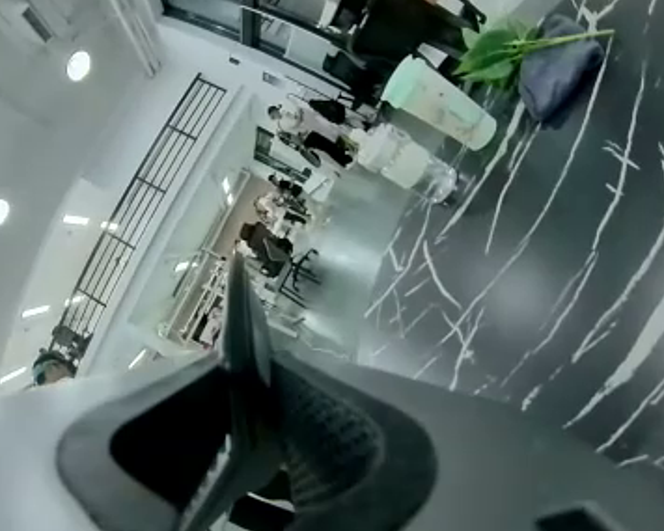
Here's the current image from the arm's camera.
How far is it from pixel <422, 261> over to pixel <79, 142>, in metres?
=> 5.935 m
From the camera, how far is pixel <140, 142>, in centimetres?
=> 395.6 cm
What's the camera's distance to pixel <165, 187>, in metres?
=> 4.196 m
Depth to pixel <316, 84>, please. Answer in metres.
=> 4.078 m
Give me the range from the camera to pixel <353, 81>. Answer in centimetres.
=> 383.0 cm
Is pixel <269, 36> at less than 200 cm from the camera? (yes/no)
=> No
